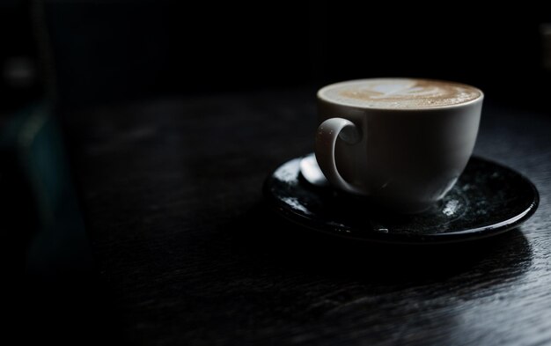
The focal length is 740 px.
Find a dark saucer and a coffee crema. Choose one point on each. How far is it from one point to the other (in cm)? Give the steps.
Dark saucer: pixel (441, 223), depth ≈ 42.0 cm
Coffee crema: pixel (399, 92), depth ≈ 45.0 cm
Difference across the image ≈ 8.0 cm
Depth difference = 45.0 - 42.0 = 3.0 cm
Distance = √(difference across the image² + depth difference²) = √(8.0² + 3.0²) = 8.5 cm
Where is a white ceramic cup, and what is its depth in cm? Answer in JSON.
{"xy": [396, 142], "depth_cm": 41.0}
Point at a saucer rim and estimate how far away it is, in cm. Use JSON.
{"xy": [410, 238], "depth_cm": 37.7}
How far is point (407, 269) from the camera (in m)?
0.385
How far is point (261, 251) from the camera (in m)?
0.412
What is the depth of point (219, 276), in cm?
38.8
